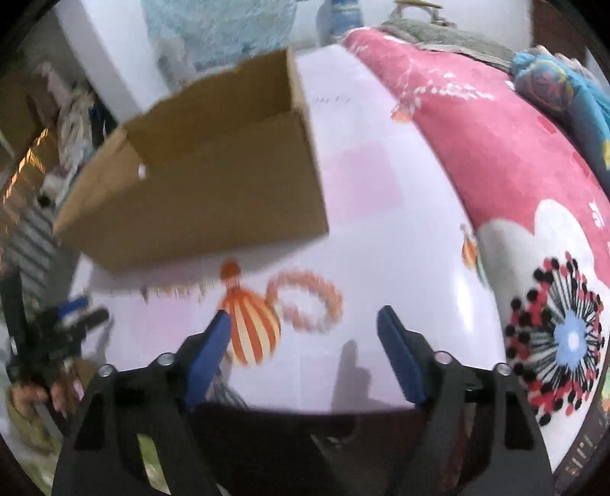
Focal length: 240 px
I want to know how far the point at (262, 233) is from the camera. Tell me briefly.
Around 7.5 inches.
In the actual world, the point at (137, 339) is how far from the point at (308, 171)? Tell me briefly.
About 9.2 inches.
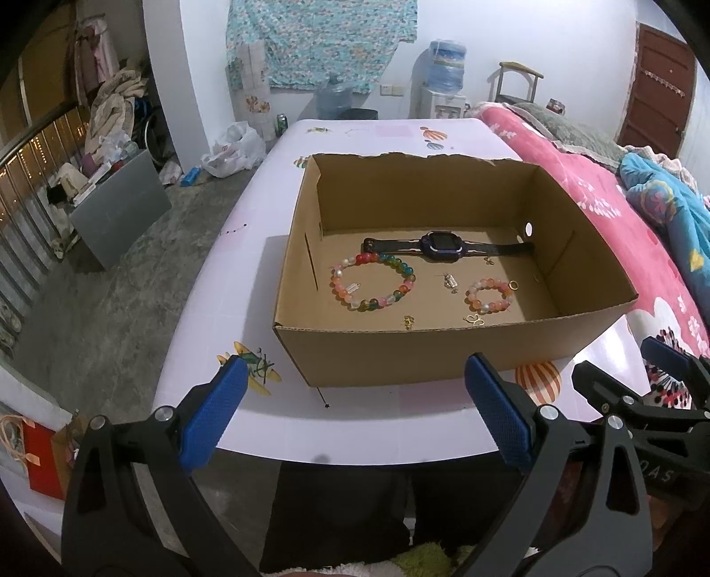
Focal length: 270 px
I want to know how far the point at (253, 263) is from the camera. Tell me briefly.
Around 12.9 inches.
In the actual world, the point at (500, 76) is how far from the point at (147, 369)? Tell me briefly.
About 105.0 inches.
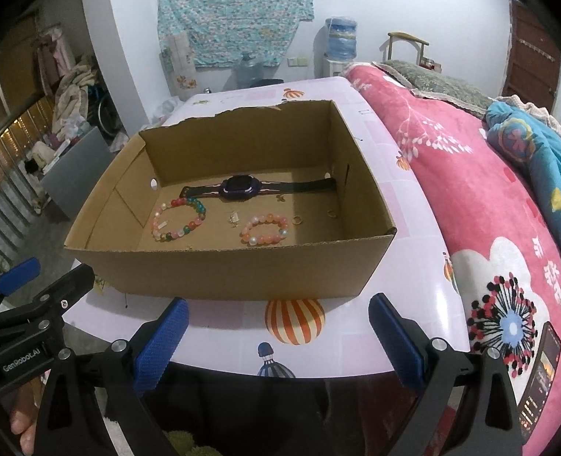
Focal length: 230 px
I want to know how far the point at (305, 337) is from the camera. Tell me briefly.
Around 7.8 inches.
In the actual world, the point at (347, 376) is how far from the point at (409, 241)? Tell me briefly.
About 6.6 inches.
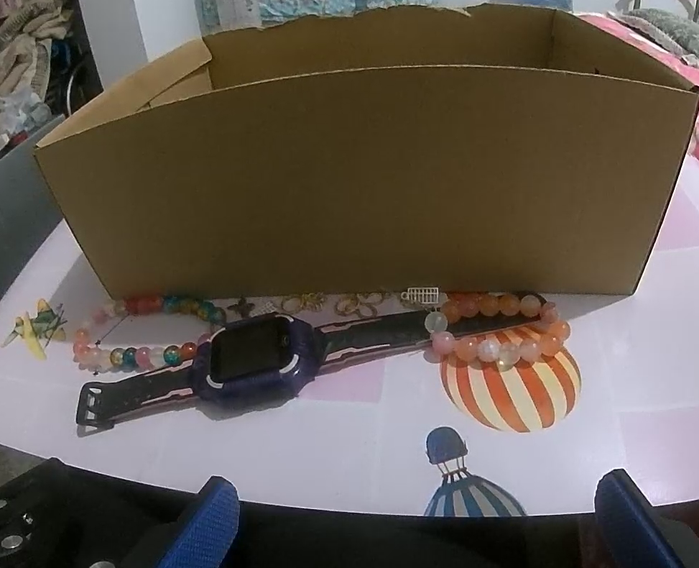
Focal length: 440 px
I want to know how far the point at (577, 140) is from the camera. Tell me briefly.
Around 5.7 inches.
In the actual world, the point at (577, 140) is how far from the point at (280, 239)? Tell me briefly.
About 5.2 inches.
